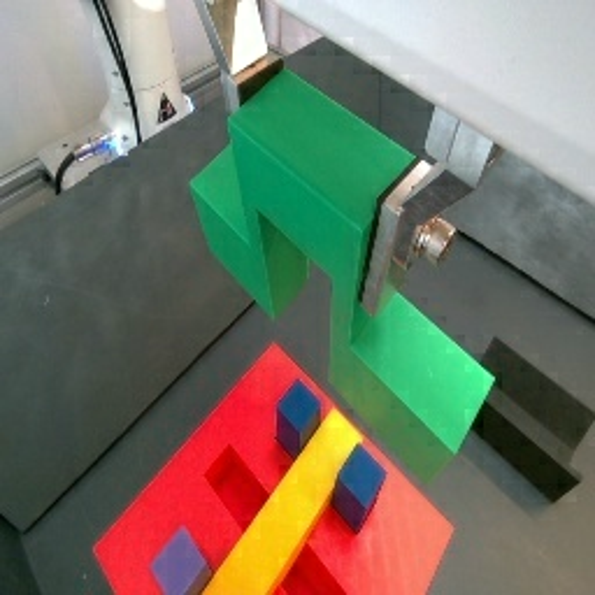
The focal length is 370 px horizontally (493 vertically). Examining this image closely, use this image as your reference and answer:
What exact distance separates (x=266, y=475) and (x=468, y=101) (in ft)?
1.087

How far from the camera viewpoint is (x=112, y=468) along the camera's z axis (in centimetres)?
41.0

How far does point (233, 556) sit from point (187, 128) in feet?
1.235

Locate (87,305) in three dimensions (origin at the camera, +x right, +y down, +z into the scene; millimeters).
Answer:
(-228, 5, 406)

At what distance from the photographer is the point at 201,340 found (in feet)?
1.570

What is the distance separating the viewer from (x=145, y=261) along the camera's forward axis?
440 millimetres

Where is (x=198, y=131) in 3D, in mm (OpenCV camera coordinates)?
(-120, -166, 475)

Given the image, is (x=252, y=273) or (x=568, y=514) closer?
(x=252, y=273)

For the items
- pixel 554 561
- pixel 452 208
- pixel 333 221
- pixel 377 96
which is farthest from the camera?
pixel 377 96

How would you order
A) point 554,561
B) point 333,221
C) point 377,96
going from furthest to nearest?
point 377,96
point 554,561
point 333,221

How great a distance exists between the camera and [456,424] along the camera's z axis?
14.8 centimetres

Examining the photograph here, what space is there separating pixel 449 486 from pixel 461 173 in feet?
1.242

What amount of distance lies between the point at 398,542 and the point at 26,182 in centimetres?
80.1

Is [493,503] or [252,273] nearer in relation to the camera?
[252,273]

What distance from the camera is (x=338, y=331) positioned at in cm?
16.4

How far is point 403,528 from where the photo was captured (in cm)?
32.8

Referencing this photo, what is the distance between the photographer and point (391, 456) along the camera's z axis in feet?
1.369

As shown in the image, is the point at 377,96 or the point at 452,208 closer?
the point at 452,208

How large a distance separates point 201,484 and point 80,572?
142mm

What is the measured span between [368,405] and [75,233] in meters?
0.365

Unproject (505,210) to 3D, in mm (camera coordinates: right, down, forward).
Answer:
(337, -106, 566)

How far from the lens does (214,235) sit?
8.89 inches

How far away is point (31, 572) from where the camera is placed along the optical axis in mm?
358
